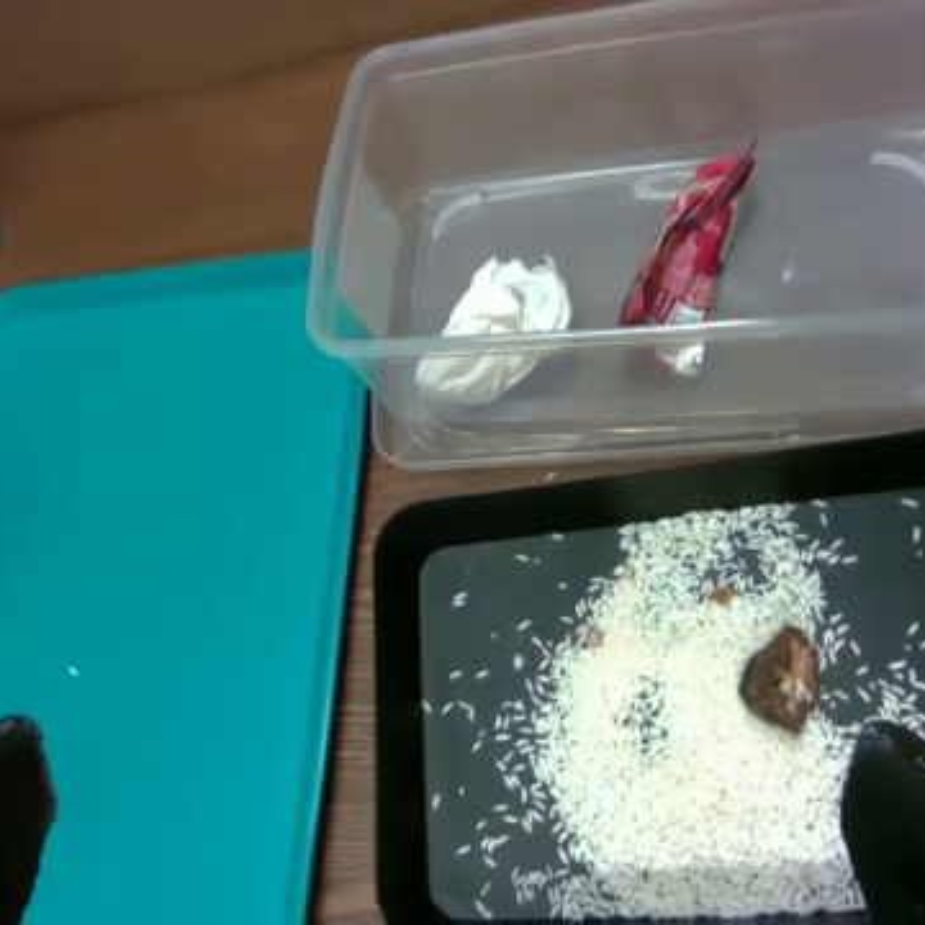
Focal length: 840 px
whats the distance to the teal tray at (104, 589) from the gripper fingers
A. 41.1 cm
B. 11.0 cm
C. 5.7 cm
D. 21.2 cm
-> A
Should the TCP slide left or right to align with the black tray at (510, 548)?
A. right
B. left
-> A
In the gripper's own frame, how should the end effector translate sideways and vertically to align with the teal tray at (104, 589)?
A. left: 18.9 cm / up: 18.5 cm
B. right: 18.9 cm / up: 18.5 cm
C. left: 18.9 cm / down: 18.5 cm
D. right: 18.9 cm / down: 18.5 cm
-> C
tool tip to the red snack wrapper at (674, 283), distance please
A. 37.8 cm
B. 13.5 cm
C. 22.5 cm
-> A
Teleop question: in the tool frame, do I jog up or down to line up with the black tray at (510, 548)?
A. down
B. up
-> A
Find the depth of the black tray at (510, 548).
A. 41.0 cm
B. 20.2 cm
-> A
